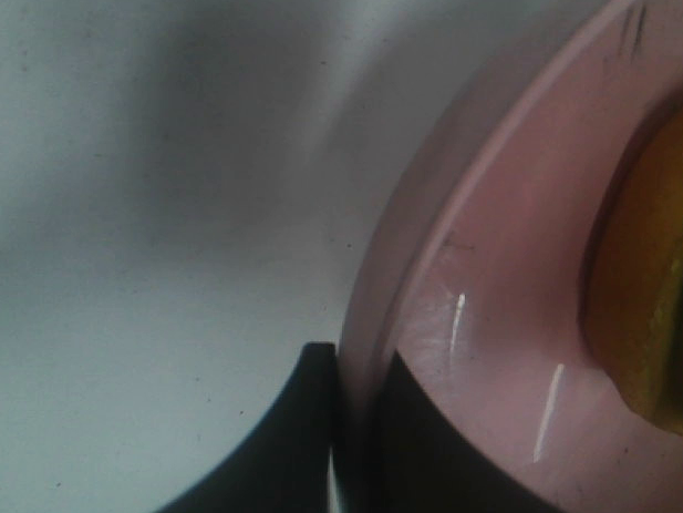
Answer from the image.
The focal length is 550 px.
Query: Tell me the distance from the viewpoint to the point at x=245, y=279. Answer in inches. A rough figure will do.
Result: 8 inches
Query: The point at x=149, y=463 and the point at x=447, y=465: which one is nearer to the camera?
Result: the point at x=447, y=465
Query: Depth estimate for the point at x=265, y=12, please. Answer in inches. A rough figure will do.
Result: 6 inches
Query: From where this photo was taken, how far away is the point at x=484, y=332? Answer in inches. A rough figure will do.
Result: 5 inches
